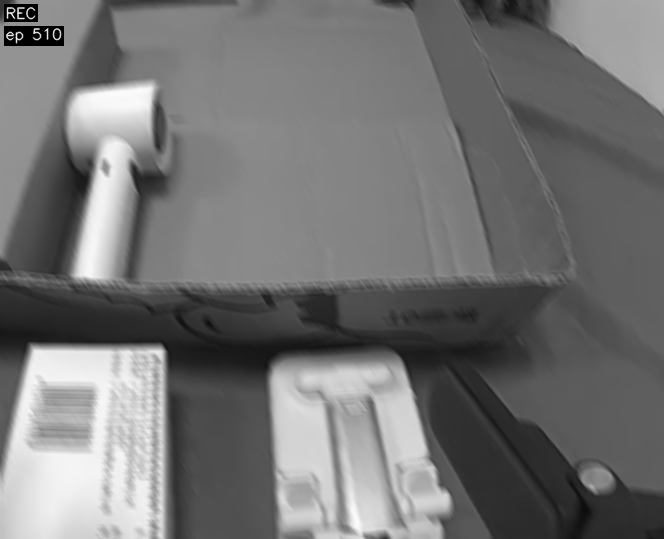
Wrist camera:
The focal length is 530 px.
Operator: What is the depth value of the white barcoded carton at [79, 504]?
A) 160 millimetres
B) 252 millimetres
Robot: A
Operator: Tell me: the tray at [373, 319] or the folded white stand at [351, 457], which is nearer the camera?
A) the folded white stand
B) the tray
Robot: A
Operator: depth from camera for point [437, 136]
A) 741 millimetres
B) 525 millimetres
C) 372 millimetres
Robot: C
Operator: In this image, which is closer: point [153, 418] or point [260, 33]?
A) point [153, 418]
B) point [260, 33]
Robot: A
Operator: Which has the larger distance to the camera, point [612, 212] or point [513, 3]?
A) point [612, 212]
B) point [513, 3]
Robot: B
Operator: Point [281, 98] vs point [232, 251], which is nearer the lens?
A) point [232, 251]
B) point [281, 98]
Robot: A
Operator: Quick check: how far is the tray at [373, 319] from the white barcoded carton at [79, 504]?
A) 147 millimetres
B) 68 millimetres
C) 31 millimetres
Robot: A
